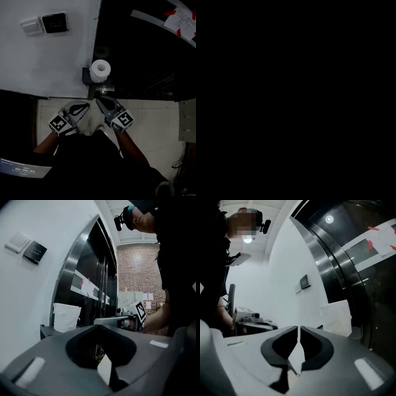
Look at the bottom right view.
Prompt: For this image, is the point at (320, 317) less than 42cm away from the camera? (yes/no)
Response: yes

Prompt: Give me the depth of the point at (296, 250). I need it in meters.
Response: 0.524m

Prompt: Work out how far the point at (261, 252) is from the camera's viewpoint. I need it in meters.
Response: 2.264m

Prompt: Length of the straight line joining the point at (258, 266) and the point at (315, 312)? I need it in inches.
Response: 120.0in

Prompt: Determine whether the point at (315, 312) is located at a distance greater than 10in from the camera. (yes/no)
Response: yes

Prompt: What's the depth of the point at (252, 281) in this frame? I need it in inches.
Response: 77.6in

